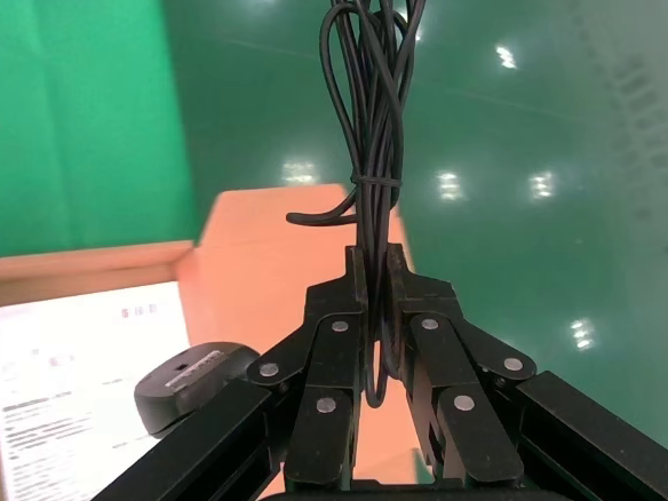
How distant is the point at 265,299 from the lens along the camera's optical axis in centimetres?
44.0

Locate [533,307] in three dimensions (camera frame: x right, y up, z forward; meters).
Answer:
(0.281, -0.080, 0.694)

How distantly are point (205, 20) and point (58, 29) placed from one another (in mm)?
152

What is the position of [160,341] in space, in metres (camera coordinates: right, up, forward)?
(-0.151, -0.079, 0.435)

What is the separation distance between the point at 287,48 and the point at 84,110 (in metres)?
0.252

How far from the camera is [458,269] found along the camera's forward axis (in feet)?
2.021

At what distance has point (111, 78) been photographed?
46.7cm

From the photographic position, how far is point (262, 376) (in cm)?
9.9

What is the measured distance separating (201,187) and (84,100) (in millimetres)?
125

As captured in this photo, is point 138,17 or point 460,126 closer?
point 138,17

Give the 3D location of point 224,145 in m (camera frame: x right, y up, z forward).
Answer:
(-0.112, 0.107, 0.516)

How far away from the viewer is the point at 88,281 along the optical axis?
0.413 m

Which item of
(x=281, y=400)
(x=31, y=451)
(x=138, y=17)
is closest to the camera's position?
(x=281, y=400)

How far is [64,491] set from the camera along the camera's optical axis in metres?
0.368

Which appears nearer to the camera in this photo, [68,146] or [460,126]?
[68,146]

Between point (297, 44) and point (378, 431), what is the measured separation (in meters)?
0.451

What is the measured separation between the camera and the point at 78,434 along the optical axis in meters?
0.384

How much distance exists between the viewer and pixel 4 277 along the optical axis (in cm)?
36.7

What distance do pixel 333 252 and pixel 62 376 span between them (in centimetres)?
25.6

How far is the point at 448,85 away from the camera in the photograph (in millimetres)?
724

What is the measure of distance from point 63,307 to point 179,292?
0.093 m

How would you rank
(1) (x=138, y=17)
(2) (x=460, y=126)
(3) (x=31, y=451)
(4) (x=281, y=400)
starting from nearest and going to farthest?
(4) (x=281, y=400)
(3) (x=31, y=451)
(1) (x=138, y=17)
(2) (x=460, y=126)
